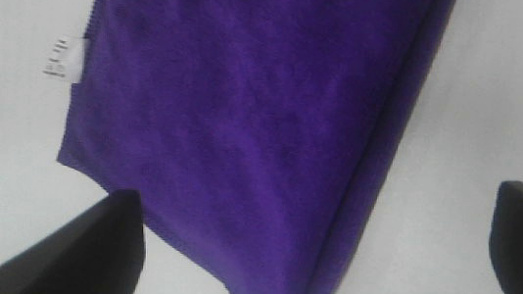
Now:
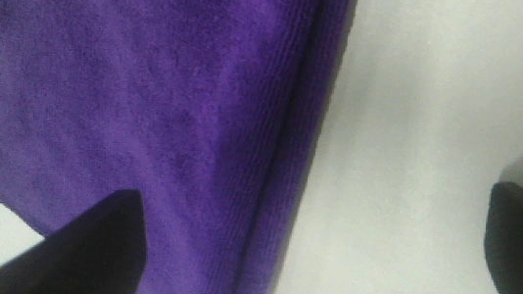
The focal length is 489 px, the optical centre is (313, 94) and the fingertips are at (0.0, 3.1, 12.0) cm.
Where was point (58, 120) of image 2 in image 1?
[176, 116]
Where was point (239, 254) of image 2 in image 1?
[326, 232]
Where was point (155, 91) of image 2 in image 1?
[268, 95]
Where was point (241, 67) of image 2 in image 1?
[348, 79]
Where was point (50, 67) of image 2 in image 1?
[177, 72]
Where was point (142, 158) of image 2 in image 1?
[249, 149]
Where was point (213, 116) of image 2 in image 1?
[318, 116]
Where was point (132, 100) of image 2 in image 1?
[247, 102]
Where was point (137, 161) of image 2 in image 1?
[242, 152]
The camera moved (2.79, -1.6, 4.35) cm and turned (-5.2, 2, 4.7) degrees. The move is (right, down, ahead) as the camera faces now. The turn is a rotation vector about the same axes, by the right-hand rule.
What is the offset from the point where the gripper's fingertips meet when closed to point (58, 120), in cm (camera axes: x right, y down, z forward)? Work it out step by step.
Same point in image 1: (176, 116)
Lens distortion: small
With the camera's turn undone = (176, 116) rotated by (5.2, -2, -4.7) degrees = (158, 84)
Disparity in x = 158 - 58 = 100 px
Pixels from centre = 158 - 313 = -155 px
Depth = (focal length × move right - pixels from centre × move ahead) / disparity = (489 × 2.79 - (-155) × 4.35) / 100 = (1364.31 - (-674.25)) / 100 = 2038.56 / 100 = 20.4 cm
Right of the camera = (x - centre x) × depth / focal length = (58 - 313) × 20.4 / 489 = -10.6 cm
Down from the camera = (y - centre y) × depth / focal length = (120 - 94) × 20.4 / 489 = 1.1 cm
From the fingertips = (right, down, depth) - fingertips = (-10.6, 1.1, 20.4) - (0.0, 3.1, 12.0) = (-10.6, -2.0, 8.4) cm
Is that point where the fingertips would close? no
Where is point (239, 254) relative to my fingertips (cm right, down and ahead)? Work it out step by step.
Same point in image 1: (326, 232)
Lens distortion: small
With the camera's turn undone = (326, 232) rotated by (5.2, -2, -4.7) degrees = (318, 184)
Disparity in x = 318 - 239 = 79 px
Pixels from centre = 318 - 313 = 5 px
Depth = (focal length × move right - pixels from centre × move ahead) / disparity = (489 × 2.79 - 5 × 4.35) / 79 = (1364.31 - 21.75) / 79 = 1342.56 / 79 = 17.0 cm
Right of the camera = (x - centre x) × depth / focal length = (239 - 313) × 17.0 / 489 = -2.6 cm
Down from the camera = (y - centre y) × depth / focal length = (254 - 94) × 17.0 / 489 = 5.6 cm
From the fingertips = (right, down, depth) - fingertips = (-2.6, 5.6, 17.0) - (0.0, 3.1, 12.0) = (-2.6, 2.5, 5.0) cm
Is that point where the fingertips would close? no
